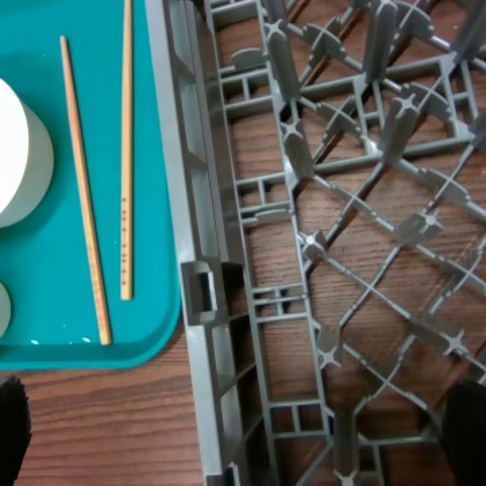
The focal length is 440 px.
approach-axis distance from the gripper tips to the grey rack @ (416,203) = 19.1 centimeters
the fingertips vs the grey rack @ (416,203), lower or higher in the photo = Lower
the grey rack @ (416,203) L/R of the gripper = Right
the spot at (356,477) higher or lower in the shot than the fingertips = Lower
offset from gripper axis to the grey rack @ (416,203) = 11.4 centimeters to the right, 2.2 centimeters down
